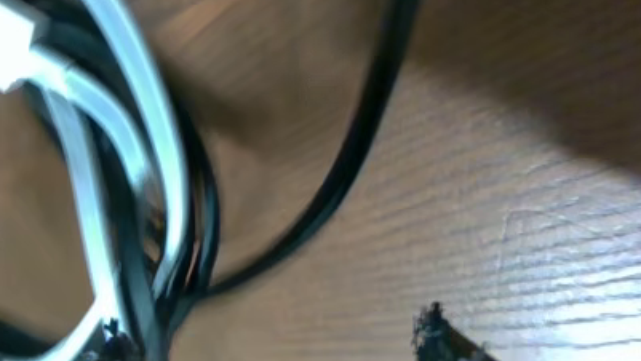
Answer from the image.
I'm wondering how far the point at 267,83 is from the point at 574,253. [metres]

0.112 m

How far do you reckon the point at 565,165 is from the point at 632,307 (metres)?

0.038 m

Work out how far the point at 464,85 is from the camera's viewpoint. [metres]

0.148 m

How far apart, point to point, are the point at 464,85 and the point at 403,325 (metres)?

0.080 m

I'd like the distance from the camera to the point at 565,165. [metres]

0.137 m

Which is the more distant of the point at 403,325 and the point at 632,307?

the point at 403,325

